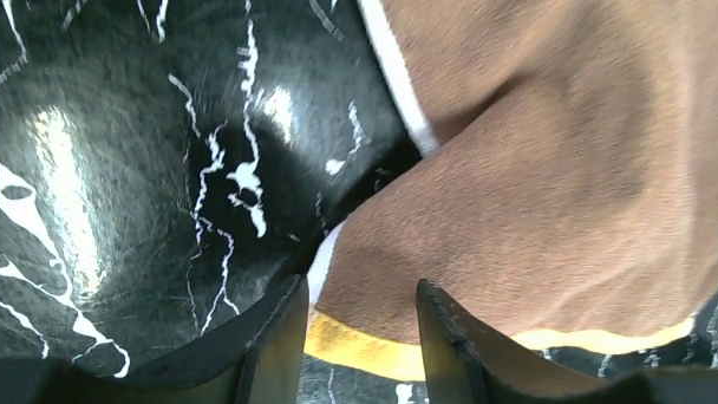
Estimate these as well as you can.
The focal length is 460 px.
end effector to the cloth at pixel (563,76) axial - 7.2 centimeters
the cloth at pixel (563,76) offset from gripper (L/R) - 7.4 centimeters right
